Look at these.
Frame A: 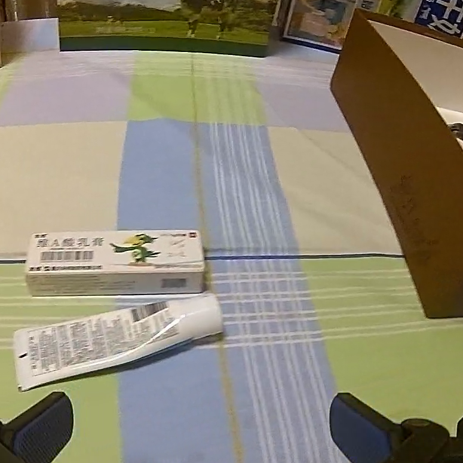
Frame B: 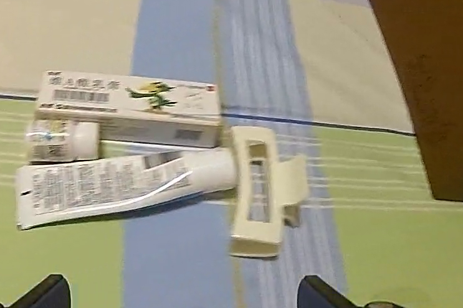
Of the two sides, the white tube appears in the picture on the left.
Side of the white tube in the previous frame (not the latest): left.
